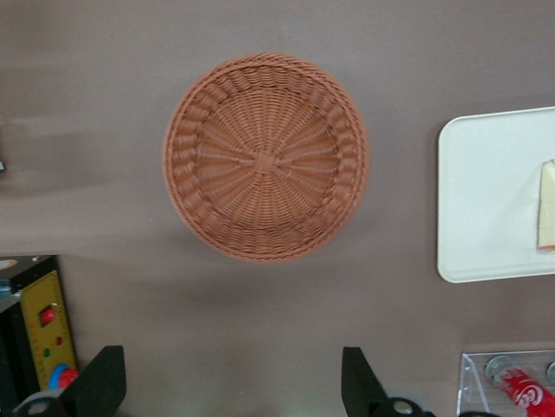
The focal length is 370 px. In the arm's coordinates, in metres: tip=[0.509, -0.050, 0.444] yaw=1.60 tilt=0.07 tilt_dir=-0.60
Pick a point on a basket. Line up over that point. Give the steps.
Basket: pixel (266, 156)
Where the gripper would land: (265, 207)
Gap right in the image ≈ 0.003 m
Gap up in the image ≈ 0.078 m
Image right, in the arm's axes = (cos(yaw), sin(yaw)) = (cos(1.60), sin(1.60)) = (-0.029, 1.000)
Image up, in the arm's axes = (-sin(yaw), cos(yaw)) = (-1.000, -0.029)
Move = gap right · image right + gap up · image up = 0.003 · (-0.029, 1.000) + 0.078 · (-1.000, -0.029) = (-0.078, 0.001) m
Target = tip + move = (0.509, -0.050) + (-0.078, 0.001) = (0.431, -0.049) m
Distance to move = √((-0.078)² + 0.001²) = 0.078 m
Lined up to begin with (within 0.02 m)? 0.078 ≥ 0.02, so no
